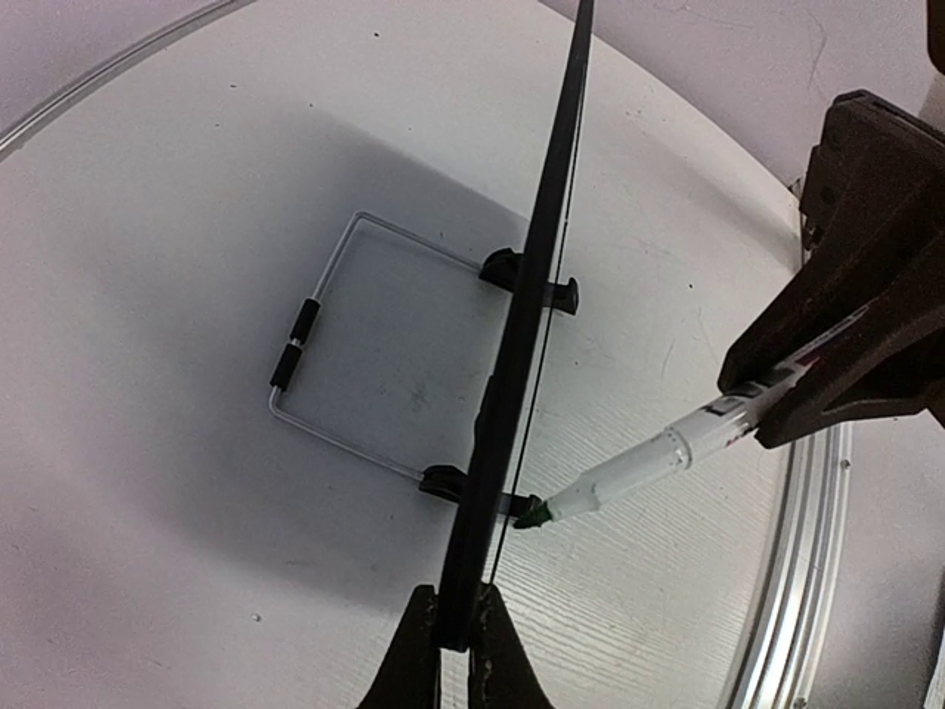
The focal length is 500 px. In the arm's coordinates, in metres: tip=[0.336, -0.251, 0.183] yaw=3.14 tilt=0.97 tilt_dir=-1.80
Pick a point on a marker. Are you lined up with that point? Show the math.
Marker: pixel (727, 420)
Going straight down, the gripper lands at: (357, 590)
Error right in the image ≈ 0.046 m
Error up in the image ≈ 0.032 m
Image right, in the arm's axes = (cos(yaw), sin(yaw)) = (cos(3.14), sin(3.14)) = (-1.000, 0.002)
Image up, in the arm's axes = (-sin(yaw), cos(yaw)) = (-0.002, -1.000)
Move = error right · image right + error up · image up = 0.046 · (-1.000, 0.002) + 0.032 · (-0.002, -1.000) = (-0.046, -0.032) m
Target = tip + move = (0.336, -0.251) + (-0.046, -0.032) = (0.290, -0.283) m
Length of the move = √((-0.046)² + (-0.032)²) = 0.056 m
Lined up (within 0.02 m)? 0.056 ≥ 0.02, so no
